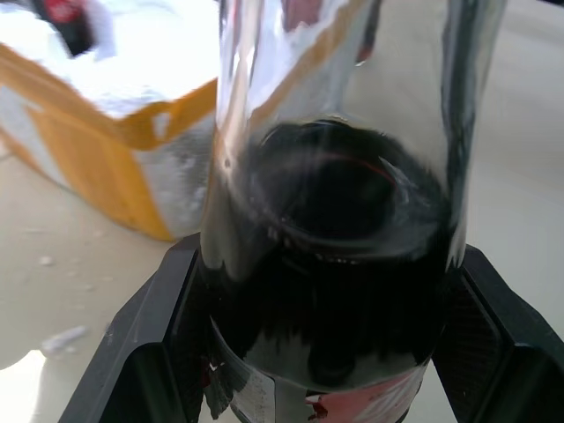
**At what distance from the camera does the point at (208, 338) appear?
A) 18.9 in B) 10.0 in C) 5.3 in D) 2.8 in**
D

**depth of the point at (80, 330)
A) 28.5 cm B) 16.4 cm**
B

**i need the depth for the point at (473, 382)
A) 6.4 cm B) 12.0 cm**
A

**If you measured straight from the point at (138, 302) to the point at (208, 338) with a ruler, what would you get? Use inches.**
0.6 in

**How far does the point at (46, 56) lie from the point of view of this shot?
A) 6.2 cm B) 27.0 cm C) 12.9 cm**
C

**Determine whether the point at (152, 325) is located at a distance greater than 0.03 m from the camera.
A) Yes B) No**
A

